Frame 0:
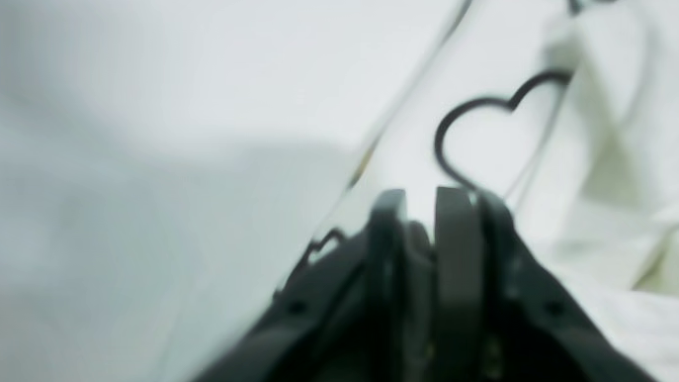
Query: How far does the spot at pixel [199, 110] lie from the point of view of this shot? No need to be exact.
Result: about 17 cm
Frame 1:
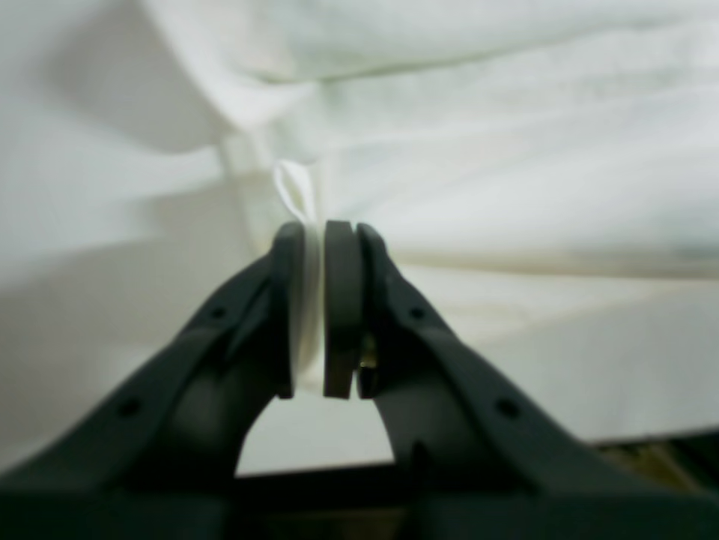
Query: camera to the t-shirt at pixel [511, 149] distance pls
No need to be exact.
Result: about 16 cm
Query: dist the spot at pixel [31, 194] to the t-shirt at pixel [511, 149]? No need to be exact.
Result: about 21 cm
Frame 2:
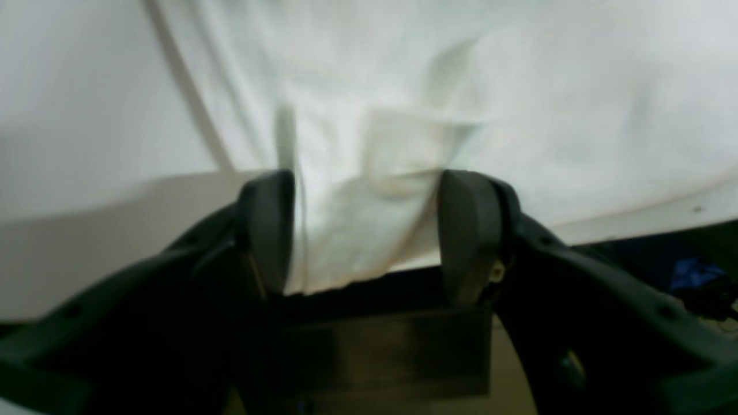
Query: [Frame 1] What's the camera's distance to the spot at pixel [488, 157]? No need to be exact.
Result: about 15 cm
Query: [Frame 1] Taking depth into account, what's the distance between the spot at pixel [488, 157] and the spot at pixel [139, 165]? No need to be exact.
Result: about 15 cm
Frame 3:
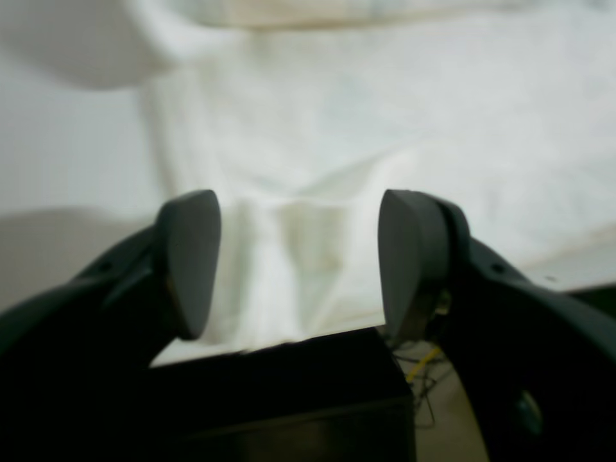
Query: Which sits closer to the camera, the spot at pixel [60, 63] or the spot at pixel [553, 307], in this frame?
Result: the spot at pixel [553, 307]
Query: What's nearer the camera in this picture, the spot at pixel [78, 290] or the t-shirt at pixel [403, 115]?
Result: the spot at pixel [78, 290]
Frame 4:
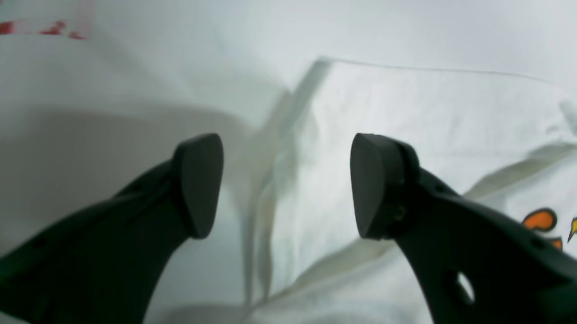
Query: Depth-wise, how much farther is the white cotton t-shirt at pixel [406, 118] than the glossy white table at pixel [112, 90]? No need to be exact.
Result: about 3 cm
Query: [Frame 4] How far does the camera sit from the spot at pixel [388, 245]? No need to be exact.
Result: about 16 cm
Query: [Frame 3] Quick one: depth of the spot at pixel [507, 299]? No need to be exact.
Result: about 7 cm
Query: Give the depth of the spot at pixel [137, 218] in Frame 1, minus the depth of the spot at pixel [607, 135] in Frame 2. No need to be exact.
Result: 6 cm
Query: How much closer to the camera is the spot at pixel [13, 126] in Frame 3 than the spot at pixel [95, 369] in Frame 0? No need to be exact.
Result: 4 cm
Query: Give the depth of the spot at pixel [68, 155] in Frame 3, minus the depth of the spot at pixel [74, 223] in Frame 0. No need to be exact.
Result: -3 cm
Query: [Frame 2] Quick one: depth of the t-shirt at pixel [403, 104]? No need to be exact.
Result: about 11 cm
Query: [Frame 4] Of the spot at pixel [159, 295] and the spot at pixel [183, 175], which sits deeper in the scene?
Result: the spot at pixel [159, 295]
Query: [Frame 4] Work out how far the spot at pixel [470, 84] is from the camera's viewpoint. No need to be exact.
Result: about 18 cm
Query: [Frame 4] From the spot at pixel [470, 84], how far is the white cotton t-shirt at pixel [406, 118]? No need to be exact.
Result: about 6 cm
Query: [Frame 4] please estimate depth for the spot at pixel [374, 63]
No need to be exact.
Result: about 16 cm
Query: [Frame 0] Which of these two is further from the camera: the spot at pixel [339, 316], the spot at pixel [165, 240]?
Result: the spot at pixel [165, 240]
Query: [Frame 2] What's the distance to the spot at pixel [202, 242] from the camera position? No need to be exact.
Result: about 8 cm
